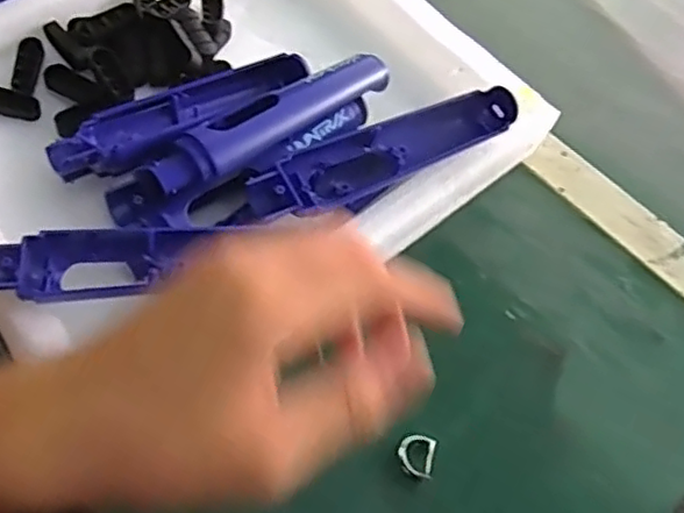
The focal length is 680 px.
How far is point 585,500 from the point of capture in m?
0.397

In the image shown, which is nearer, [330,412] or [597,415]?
[330,412]

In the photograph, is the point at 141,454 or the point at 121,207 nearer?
the point at 141,454

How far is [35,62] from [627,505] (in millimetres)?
425

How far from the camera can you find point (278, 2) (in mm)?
504

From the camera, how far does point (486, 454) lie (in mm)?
393

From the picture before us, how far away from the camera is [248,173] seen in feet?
1.224

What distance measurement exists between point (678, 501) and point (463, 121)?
8.89 inches

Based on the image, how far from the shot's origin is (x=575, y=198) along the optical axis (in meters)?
0.491

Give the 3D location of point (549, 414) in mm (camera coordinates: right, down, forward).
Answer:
(107, 82, 413)

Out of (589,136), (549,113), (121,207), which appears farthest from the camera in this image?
(589,136)

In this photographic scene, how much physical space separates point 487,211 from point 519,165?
51mm

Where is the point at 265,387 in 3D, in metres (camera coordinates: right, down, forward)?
(-0.025, 0.039, 0.216)

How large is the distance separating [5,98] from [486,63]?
0.327 m

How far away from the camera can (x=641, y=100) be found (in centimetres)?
56.5

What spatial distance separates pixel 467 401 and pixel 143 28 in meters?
0.306

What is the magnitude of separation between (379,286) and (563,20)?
45.4cm

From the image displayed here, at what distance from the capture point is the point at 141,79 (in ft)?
1.388

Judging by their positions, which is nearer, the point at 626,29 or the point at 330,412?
the point at 330,412

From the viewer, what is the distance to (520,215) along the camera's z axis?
1.550 ft

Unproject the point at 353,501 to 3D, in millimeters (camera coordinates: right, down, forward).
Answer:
(2, 123, 379)

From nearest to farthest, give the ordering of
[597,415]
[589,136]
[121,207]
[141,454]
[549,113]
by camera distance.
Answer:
[141,454]
[121,207]
[597,415]
[549,113]
[589,136]

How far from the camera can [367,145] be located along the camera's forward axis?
1.358 feet
